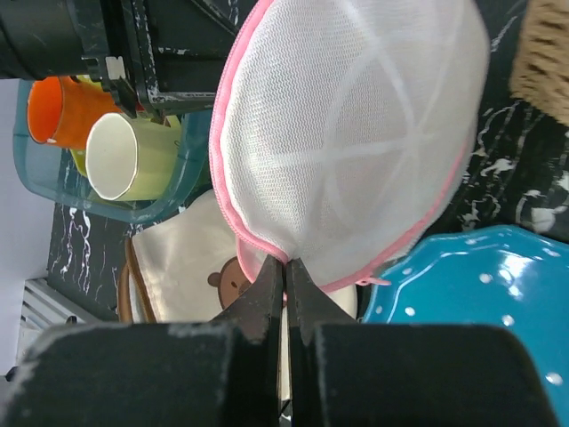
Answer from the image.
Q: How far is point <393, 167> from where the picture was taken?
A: About 15.5 centimetres.
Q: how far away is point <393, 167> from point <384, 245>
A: About 4.1 centimetres.
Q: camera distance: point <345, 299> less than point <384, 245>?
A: No.
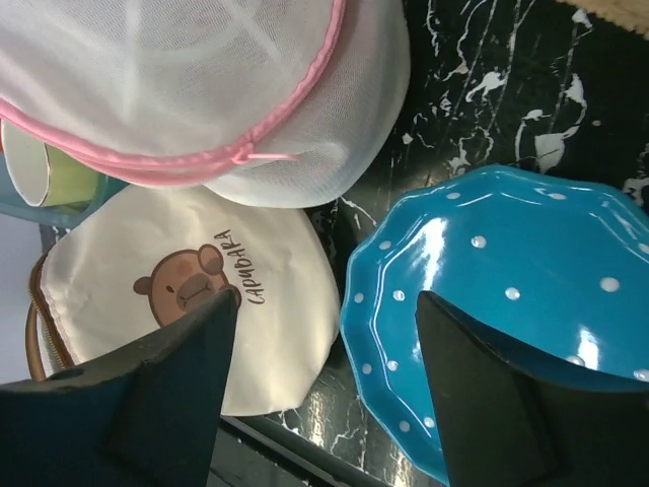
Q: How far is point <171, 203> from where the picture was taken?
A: About 26.4 centimetres.
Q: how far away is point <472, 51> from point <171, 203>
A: About 20.5 centimetres.
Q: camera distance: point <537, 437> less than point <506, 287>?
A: Yes.
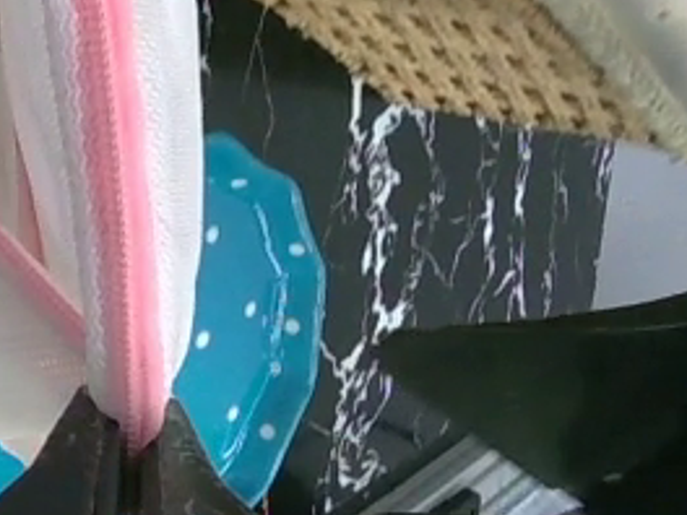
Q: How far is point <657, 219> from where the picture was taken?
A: About 75.4 centimetres.
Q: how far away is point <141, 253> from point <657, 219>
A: About 67.8 centimetres.
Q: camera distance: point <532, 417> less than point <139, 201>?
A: No.
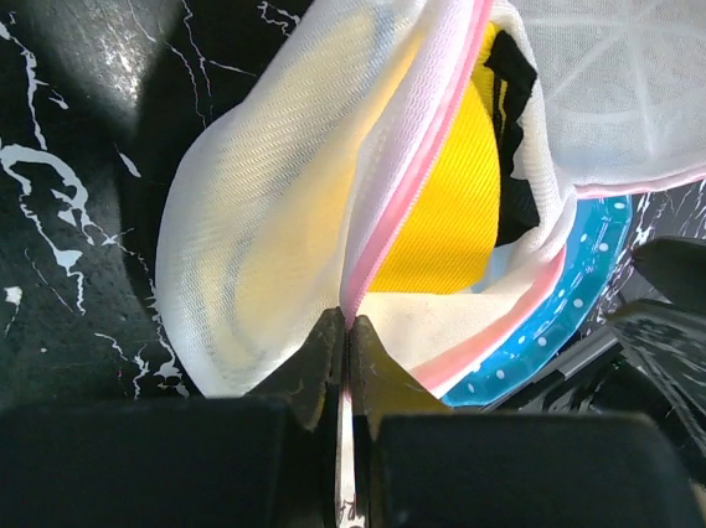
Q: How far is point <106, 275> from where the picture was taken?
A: About 18.0 centimetres.
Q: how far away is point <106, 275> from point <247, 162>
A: About 7.1 centimetres.
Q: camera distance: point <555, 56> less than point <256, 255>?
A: No.
